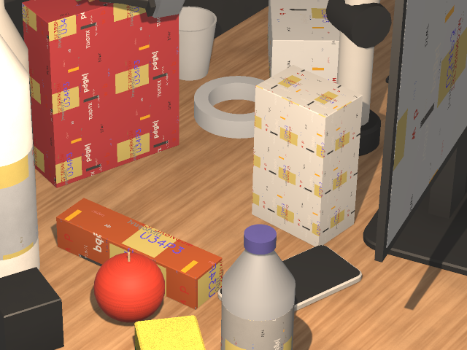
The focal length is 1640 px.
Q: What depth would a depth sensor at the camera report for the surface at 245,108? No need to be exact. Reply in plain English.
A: From where the picture was taken, the surface at 245,108 is about 205 centimetres away.
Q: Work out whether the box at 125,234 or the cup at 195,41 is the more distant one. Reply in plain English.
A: Depth comparison of the box at 125,234 and the cup at 195,41: the farther is the cup.
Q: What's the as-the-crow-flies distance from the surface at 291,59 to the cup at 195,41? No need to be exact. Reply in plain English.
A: The actual distance between the surface at 291,59 and the cup at 195,41 is close to 13 centimetres.
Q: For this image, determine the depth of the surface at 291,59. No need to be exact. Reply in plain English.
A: The camera is separated from the surface at 291,59 by 204 centimetres.
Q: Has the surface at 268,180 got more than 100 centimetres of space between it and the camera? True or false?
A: true
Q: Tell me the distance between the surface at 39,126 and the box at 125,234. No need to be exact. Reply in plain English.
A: The direct distance between the surface at 39,126 and the box at 125,234 works out to 21 centimetres.
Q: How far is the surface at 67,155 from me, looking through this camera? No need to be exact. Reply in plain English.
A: The camera sees the surface at 67,155 at a depth of 187 centimetres.
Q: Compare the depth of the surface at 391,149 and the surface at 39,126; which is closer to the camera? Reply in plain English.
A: The nearer to the camera, of the surface at 391,149 and the surface at 39,126, is the surface at 391,149.
